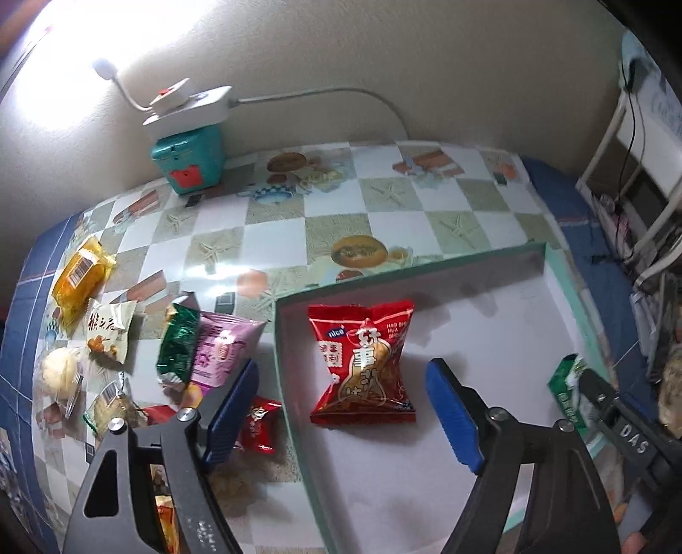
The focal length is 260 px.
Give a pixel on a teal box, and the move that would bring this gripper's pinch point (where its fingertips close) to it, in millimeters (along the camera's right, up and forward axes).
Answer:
(187, 160), offset (-183, 194, 115)

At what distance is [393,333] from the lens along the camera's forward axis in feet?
0.534

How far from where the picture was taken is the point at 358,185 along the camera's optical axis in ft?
0.965

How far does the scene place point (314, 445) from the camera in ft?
0.544

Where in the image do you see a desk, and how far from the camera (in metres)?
[383, 204], 0.279 metres

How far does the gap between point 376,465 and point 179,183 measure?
1.248 feet

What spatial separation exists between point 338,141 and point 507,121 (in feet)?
0.970

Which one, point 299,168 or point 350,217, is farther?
point 299,168

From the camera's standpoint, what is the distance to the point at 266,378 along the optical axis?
0.193m

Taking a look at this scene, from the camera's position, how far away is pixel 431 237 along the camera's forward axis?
0.258 metres

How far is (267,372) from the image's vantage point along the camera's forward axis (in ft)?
0.642

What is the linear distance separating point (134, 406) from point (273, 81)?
0.391 m

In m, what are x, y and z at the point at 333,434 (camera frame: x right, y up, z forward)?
(-0.004, -0.103, 0.172)

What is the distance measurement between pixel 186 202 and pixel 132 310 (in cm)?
16.3

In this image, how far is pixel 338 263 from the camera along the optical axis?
0.794ft

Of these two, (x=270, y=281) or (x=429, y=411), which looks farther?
(x=270, y=281)

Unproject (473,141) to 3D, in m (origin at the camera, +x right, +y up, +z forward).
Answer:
(0.225, 0.256, 0.345)

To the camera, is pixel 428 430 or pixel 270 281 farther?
pixel 270 281

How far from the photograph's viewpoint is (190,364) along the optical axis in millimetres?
162

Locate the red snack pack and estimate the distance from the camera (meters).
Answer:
(362,362), 0.156 meters

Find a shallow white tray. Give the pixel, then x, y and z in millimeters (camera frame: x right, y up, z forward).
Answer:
[554,272], at (239, 22, 219)
